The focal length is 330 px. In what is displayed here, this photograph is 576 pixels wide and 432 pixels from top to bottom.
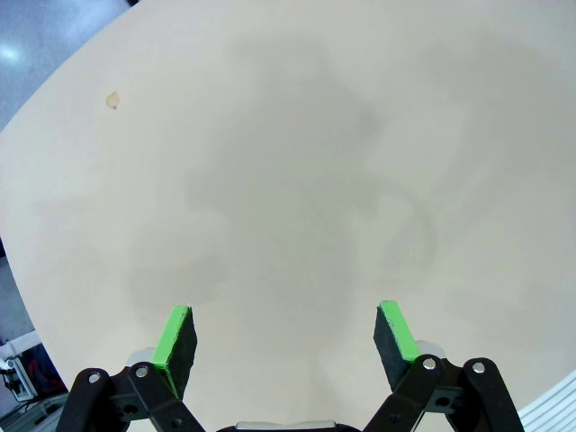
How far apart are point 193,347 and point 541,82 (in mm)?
363

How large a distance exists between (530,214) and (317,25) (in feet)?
0.854

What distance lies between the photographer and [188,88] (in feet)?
0.902

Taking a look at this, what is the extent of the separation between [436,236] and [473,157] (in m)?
0.076

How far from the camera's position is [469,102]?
0.244 meters

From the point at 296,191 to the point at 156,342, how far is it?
7.98 inches

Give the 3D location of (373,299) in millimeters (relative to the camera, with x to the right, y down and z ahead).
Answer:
(73, 66, 264)

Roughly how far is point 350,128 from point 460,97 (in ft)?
0.347

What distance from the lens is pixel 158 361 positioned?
0.096m

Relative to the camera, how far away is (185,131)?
277 millimetres

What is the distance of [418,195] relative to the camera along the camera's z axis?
0.255m

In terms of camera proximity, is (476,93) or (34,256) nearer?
(476,93)

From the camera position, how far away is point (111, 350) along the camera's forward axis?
0.302m

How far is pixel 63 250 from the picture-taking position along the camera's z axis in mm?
303

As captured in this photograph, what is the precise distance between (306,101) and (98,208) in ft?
0.746

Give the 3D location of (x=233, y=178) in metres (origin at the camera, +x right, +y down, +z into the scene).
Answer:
(-0.046, -0.036, 0.274)

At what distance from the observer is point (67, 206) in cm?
30.0

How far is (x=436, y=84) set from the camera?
0.811ft

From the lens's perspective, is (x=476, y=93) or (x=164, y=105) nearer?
(x=476, y=93)

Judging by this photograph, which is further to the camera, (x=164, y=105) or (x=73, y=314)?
(x=73, y=314)

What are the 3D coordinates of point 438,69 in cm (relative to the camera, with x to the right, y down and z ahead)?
(13.4, -13.4, 24.6)
